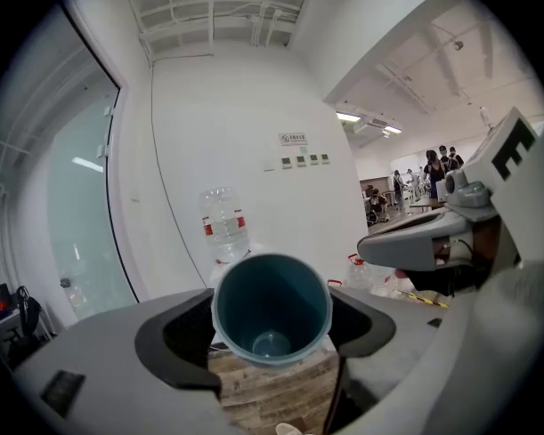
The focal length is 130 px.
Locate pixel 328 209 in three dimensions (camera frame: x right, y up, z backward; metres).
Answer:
(0.539, 0.077, -1.218)

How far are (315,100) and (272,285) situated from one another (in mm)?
1868

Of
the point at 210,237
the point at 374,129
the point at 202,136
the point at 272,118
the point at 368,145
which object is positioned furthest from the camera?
the point at 368,145

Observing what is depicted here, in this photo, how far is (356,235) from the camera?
4.317 feet

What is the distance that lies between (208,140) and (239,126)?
0.927 feet

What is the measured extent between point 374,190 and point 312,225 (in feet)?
16.27

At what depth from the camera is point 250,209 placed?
1.03 metres

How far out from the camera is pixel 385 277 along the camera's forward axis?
1.06m

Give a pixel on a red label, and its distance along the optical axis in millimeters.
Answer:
[240, 221], 796 millimeters

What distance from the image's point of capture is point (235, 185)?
997 millimetres

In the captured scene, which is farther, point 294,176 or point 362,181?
point 362,181

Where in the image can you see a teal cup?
(272, 304)

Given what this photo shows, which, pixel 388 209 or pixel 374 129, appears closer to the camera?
pixel 374 129

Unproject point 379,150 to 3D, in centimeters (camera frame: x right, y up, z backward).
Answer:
(457.5, 286.5, -450.5)

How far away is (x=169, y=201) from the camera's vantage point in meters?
0.85

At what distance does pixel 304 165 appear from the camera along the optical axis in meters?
1.15

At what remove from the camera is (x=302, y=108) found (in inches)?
45.99

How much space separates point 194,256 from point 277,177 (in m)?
0.90

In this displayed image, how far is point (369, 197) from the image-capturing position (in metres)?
4.47
